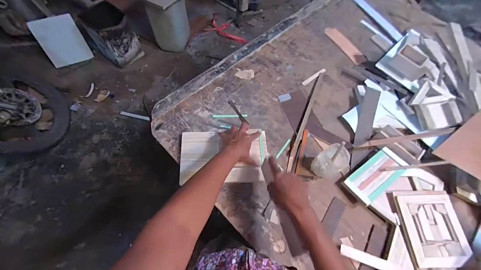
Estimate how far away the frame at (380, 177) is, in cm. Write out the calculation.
Opposite edges: (354, 196), (396, 155)
Physical span ≈ 15.9 cm
Apparent span = sqrt((396 - 354)^2 + (196 - 155)^2) = 59 px
Focal length ≈ 210 px
Depth = focal length * physical span / apparent span = 210 * 15.9 / 59 = 56.6 cm
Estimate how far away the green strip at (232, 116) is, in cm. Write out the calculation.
Opposite edges: (211, 116), (247, 116)
Physical span ≈ 11.1 cm
Apparent span = 247 - 211 = 36 px
Depth = focal length * physical span / apparent span = 210 * 11.1 / 36 = 64.8 cm
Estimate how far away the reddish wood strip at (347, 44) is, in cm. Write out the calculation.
Opposite edges: (327, 27), (362, 62)
Physical span ≈ 19.5 cm
Apparent span = sqrt((362 - 327)^2 + (62 - 27)^2) = 49 px
Depth = focal length * physical span / apparent span = 210 * 19.5 / 49 = 83.6 cm
